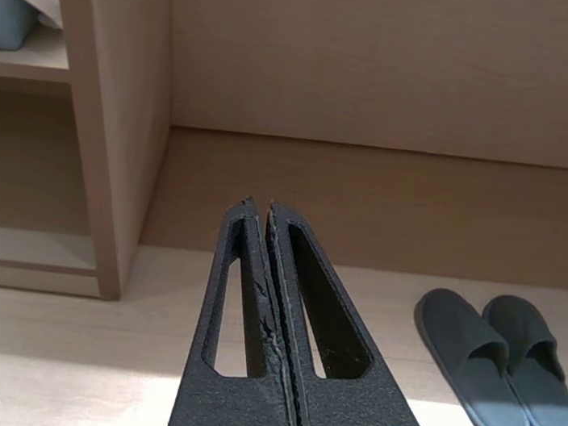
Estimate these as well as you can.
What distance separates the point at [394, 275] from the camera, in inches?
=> 39.4 in
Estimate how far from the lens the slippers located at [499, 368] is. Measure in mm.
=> 859 mm
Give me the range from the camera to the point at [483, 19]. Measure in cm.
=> 108.8 cm
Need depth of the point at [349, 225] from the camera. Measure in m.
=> 1.081 m
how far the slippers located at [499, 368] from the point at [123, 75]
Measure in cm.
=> 72.7 cm
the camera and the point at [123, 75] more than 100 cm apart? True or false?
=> False
